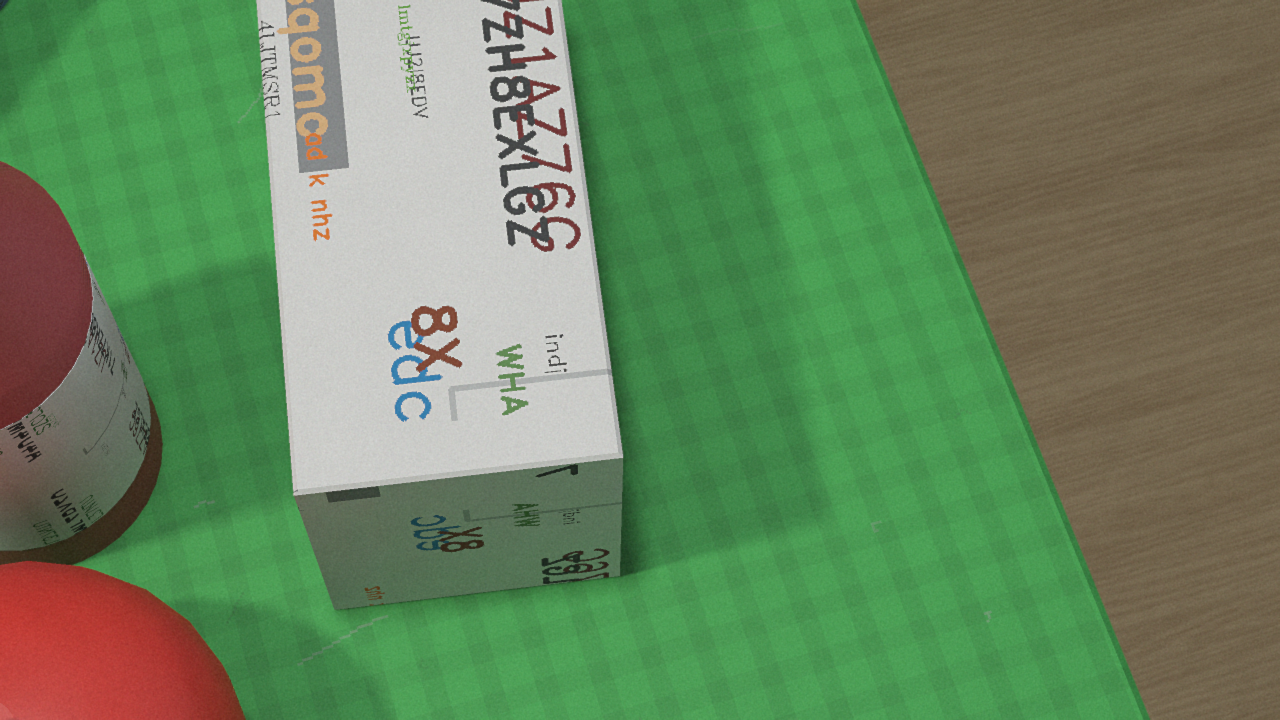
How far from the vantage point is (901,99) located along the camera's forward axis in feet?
5.042

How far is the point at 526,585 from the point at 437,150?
0.096 meters

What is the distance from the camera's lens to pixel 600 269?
51.0cm

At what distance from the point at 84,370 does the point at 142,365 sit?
7.5cm

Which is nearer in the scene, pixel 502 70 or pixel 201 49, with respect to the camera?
pixel 502 70

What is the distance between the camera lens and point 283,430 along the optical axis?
0.494 meters

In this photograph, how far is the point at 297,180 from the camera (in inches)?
17.23

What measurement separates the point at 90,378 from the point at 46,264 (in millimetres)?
31

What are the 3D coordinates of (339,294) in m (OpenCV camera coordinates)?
(-0.056, -0.012, 0.428)

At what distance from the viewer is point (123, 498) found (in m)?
0.473

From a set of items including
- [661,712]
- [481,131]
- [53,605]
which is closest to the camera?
[53,605]

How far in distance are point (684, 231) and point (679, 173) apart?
1.5 centimetres

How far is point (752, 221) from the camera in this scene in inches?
20.29

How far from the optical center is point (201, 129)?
522mm

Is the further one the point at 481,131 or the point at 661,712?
the point at 661,712

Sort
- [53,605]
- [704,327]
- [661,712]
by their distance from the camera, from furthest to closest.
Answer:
[704,327], [661,712], [53,605]

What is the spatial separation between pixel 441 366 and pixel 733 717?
0.102 meters

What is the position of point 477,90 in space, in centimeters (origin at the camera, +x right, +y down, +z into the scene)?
(-3.1, -5.2, 44.6)

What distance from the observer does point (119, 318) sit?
0.503 metres

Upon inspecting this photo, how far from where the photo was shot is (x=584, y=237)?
43.4 cm

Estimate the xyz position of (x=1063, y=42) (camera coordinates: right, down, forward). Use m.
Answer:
(0.285, -0.214, 1.556)

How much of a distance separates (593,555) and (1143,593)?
3.262 feet

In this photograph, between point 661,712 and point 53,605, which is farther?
point 661,712
